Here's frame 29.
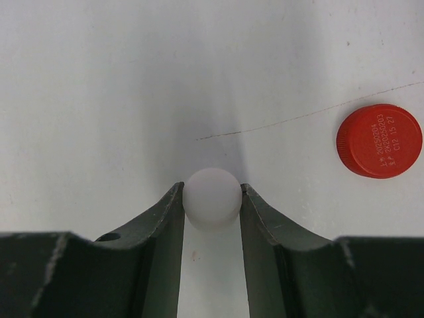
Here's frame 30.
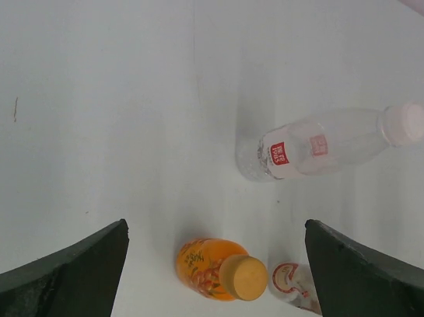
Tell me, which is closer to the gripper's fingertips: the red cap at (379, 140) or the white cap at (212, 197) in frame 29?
white cap

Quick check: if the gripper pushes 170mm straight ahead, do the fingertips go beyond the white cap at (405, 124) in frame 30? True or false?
True.

